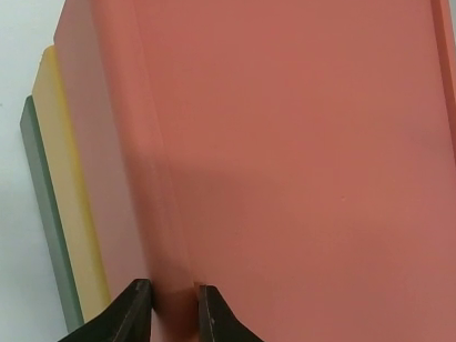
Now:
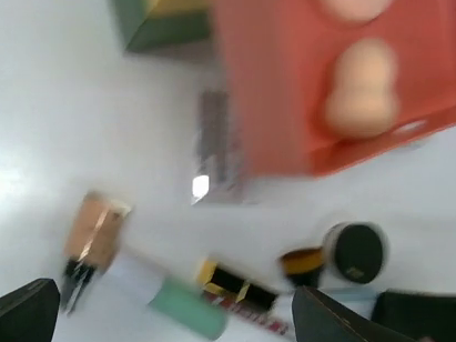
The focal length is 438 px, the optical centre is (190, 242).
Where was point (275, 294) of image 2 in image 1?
out of view
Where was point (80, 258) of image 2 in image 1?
out of view
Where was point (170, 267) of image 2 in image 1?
out of view
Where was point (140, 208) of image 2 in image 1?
out of view
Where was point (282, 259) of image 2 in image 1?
out of view
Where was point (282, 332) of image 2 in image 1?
out of view
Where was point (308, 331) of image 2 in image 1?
on the gripper
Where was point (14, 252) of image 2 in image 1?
out of view
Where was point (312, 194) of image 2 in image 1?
out of view
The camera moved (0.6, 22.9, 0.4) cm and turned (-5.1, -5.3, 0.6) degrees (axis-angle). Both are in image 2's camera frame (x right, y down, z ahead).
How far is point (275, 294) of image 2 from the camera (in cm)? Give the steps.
Same point in image 1: out of view, so can't triangulate
Depth by eye ≈ 40.5 cm
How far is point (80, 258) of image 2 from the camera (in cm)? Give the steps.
Same point in image 1: out of view, so can't triangulate
Depth by eye ≈ 32.7 cm
